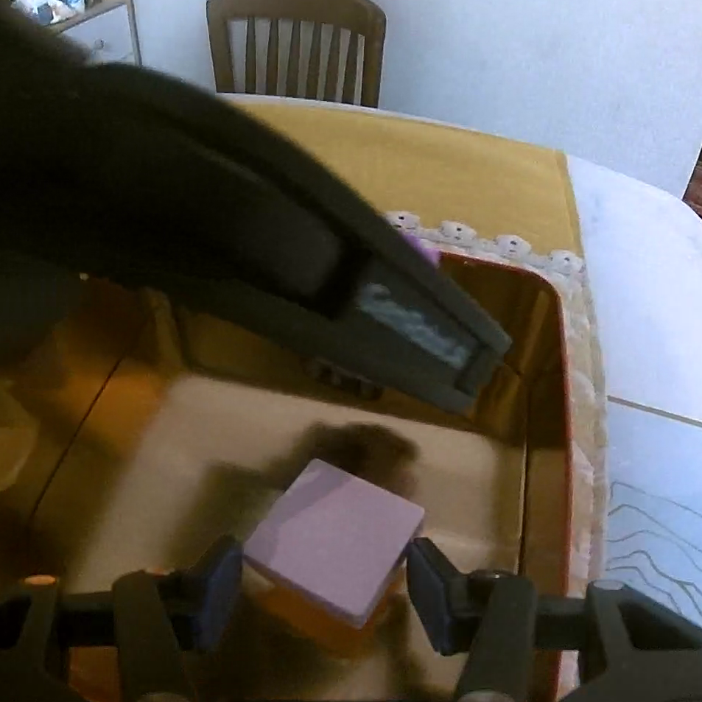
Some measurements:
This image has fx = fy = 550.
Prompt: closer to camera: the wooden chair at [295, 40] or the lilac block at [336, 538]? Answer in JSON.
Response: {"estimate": "lilac block"}

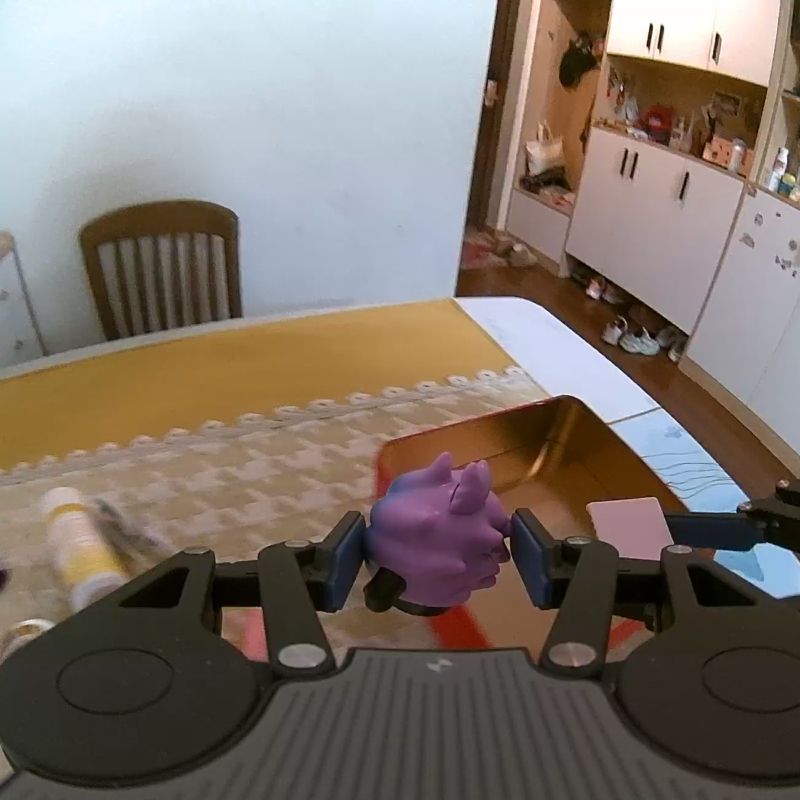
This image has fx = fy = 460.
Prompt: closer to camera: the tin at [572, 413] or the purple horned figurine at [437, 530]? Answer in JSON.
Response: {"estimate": "purple horned figurine"}

